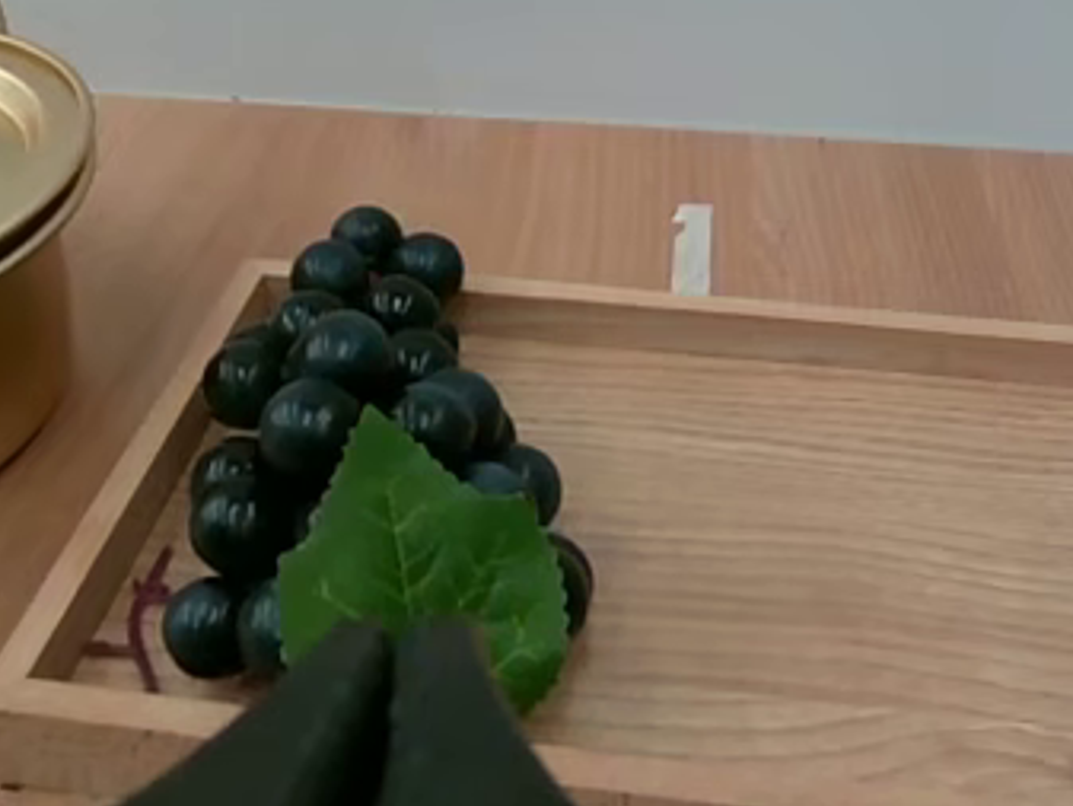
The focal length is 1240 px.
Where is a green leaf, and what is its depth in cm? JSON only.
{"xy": [412, 546], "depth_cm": 22.3}
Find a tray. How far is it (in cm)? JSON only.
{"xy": [950, 632], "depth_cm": 26.8}
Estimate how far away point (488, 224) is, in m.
0.422
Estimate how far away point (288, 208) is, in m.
0.430
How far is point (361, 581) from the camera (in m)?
0.218
